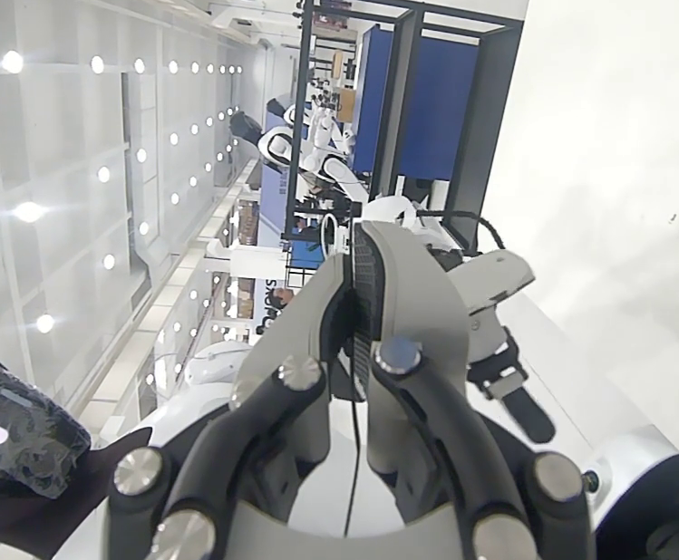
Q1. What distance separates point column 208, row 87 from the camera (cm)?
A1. Point column 208, row 87 sits about 565.5 centimetres away.

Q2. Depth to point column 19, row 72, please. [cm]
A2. It's about 332.1 centimetres away.

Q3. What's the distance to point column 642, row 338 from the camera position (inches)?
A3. Roughly 17.4 inches.

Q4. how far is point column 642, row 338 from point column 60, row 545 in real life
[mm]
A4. Approximately 702 millimetres.

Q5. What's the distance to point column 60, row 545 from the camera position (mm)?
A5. It's about 516 millimetres away.

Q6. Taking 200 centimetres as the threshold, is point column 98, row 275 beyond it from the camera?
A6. Yes.

